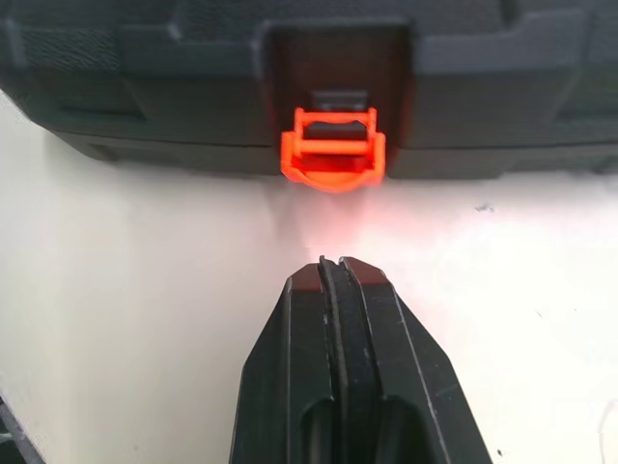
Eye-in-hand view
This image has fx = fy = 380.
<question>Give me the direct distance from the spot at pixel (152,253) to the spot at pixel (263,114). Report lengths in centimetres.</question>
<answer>~6.9 cm</answer>
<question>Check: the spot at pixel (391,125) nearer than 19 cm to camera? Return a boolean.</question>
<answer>true</answer>
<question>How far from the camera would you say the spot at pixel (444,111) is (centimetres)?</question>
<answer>~9.9 cm</answer>
